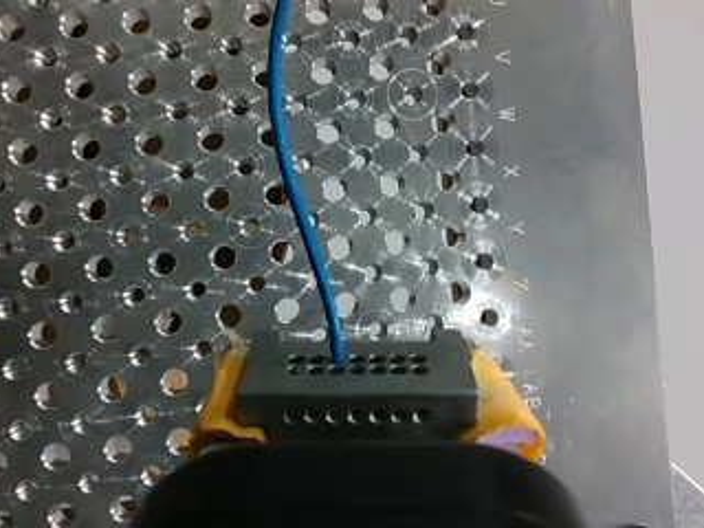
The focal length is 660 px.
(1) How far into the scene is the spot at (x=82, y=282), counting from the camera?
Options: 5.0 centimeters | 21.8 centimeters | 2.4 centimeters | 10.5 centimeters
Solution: 21.8 centimeters
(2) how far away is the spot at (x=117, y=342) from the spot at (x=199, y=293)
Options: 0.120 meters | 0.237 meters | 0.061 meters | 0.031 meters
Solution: 0.031 meters
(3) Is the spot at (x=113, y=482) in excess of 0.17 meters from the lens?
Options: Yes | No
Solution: Yes
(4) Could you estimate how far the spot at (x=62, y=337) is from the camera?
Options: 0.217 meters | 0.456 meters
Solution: 0.217 meters
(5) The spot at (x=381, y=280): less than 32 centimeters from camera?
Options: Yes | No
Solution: Yes
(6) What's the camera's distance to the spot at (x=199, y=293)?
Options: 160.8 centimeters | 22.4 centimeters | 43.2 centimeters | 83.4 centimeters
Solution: 22.4 centimeters
